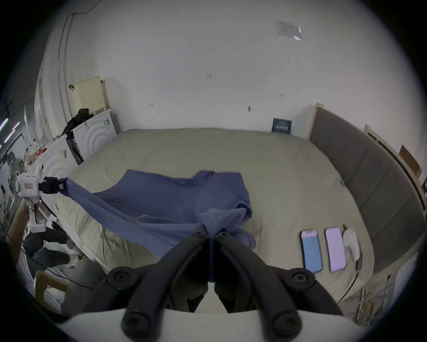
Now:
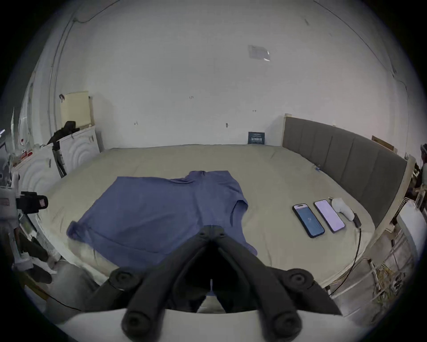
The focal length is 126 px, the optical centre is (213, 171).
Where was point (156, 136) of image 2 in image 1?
[173, 118]
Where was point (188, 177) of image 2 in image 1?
[195, 178]
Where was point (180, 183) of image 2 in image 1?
[184, 184]
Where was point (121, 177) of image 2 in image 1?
[131, 170]
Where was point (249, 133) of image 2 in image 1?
[274, 119]
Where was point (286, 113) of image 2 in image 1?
[318, 103]
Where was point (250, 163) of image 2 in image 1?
[268, 162]
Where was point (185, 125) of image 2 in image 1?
[203, 107]
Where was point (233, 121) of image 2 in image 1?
[257, 105]
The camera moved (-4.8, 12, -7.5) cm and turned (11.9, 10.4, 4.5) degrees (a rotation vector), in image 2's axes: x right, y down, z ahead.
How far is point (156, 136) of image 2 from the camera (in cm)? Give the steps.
Same point in image 1: (173, 118)
Lens distortion: too large to triangulate
Estimated depth ≈ 122.9 cm
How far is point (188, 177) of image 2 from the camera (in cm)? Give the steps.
Same point in image 1: (195, 178)
Lens distortion: small
With the camera's turn undone = (195, 178) rotated by (-11.9, -10.4, -4.5) degrees = (171, 208)
Parallax in y = 208 − 177 = 31 px
Pixels from centre = 208 − 171 = 37 px
Depth = (focal length × move down − pixels from centre × move ahead) / parallax = (126 × 12 − 37 × (-7.5)) / 31 = (1512 − (-277.5)) / 31 = 1789.5 / 31 = 57.7 cm
